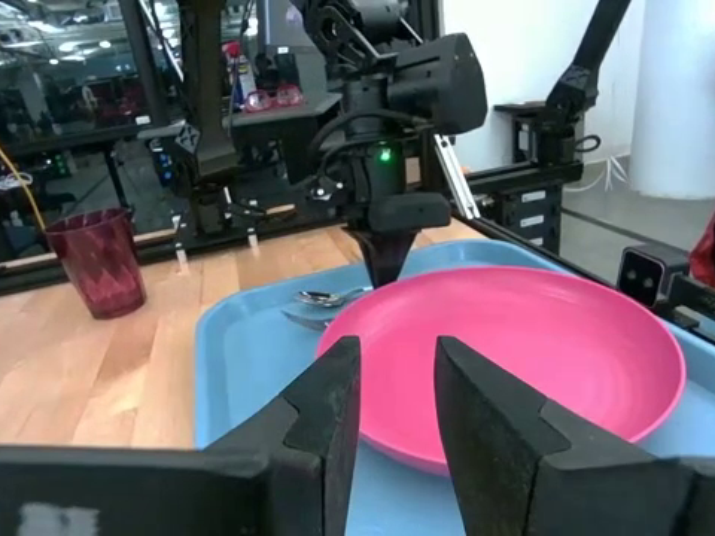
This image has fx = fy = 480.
Prompt: How far off is the spot at (498, 69) from whoever took this picture, in m? Number only.
Response: 3.37

Prompt: Let me know whether the spot at (94, 46) is farther from the camera than 1 m. (yes/no)
Response: Yes

Prompt: What's the additional depth of the spot at (99, 200) compared with the spot at (195, 407), in m? Number only.
Response: 3.15

Prompt: Distance of the spot at (471, 110) from the lens, in m? Number only.
Response: 0.40

Prompt: does the spot at (711, 170) sit further than 7 m away from the lens
(yes/no)
Response: No

